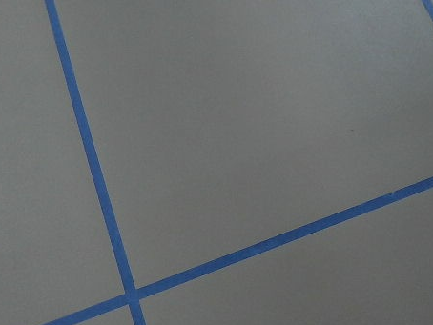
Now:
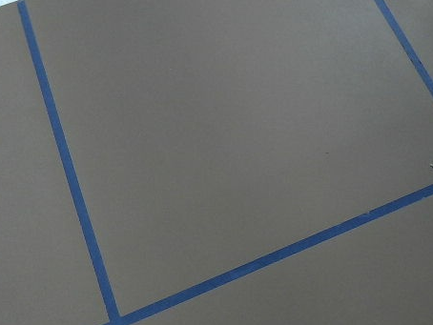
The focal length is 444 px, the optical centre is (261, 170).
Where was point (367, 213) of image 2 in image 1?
[392, 194]
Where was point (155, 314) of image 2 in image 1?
[172, 287]
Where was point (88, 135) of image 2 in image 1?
[106, 103]
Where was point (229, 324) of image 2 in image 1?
[247, 300]
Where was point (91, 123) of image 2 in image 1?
[109, 90]
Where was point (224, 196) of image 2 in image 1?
[245, 171]
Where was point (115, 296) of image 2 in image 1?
[131, 268]
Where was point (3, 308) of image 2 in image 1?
[16, 275]
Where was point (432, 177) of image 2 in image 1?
out of view
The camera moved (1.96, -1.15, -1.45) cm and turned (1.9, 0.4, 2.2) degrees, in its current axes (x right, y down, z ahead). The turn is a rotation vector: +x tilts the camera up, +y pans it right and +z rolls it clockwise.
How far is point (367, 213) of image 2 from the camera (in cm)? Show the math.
Match in image 1: (392, 194)
Lens distortion: small
Corrected for the turn = (392, 194) rotated by (-1.9, -0.4, -2.2) degrees = (390, 204)
Parallax in x = 390 − 367 = 23 px
Pixels from centre = 390 − 261 = 129 px
Depth = (focal length × move right − pixels from centre × move ahead) ÷ parallax = (444 × 1.96 − 129 × (-1.45)) ÷ 23 = (870.24 − (-187.05)) ÷ 23 = 1057.29 ÷ 23 = 46.0 cm
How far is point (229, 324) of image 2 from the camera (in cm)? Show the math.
Match in image 1: (247, 300)
Lens distortion: small
Corrected for the turn = (247, 300) rotated by (-1.9, -0.4, -2.2) degrees = (249, 317)
Parallax in x = 249 − 229 = 20 px
Pixels from centre = 249 − 261 = -12 px
Depth = (focal length × move right − pixels from centre × move ahead) ÷ parallax = (444 × 1.96 − (-12) × (-1.45)) ÷ 20 = (870.24 − 17.4) ÷ 20 = 852.84 ÷ 20 = 42.6 cm
